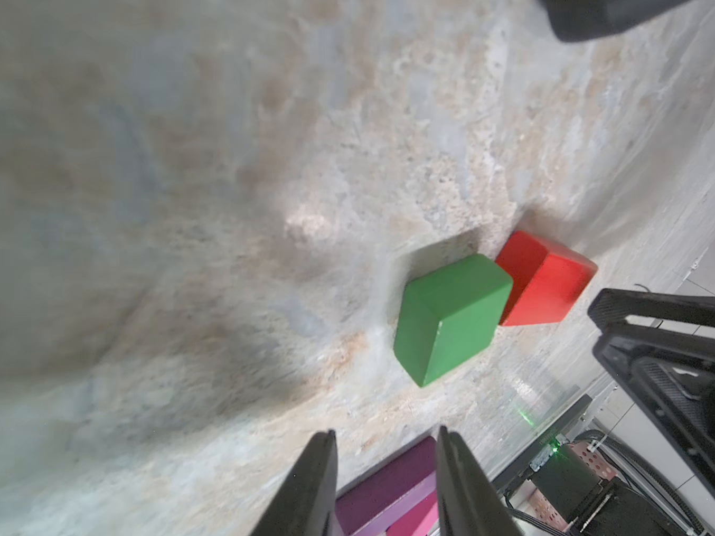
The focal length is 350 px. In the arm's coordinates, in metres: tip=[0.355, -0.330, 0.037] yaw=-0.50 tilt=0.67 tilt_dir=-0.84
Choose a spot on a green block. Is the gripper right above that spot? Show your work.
Green block: at (449, 319)
Going straight down, the gripper lands at: (349, 382)
Gap right in the picture: about 0.022 m
Gap up in the picture: about 0.028 m
Picture right, in the arm's axes = (cos(yaw), sin(yaw)) = (cos(-0.50), sin(-0.50)) = (0.878, -0.479)
Picture up, in the arm's axes = (-sin(yaw), cos(yaw)) = (0.479, 0.878)
Move = gap right * picture right + gap up * picture up = 0.022 * (0.878, -0.479) + 0.028 * (0.479, 0.878) = (0.033, 0.014) m
New position = tip + move = (0.355, -0.330) + (0.033, 0.014) = (0.388, -0.316) m
Distance to move = sqrt(0.033^2 + 0.014^2) = 0.036 m
Lined up (within 0.02 m)? 0.036 >= 0.02, so no
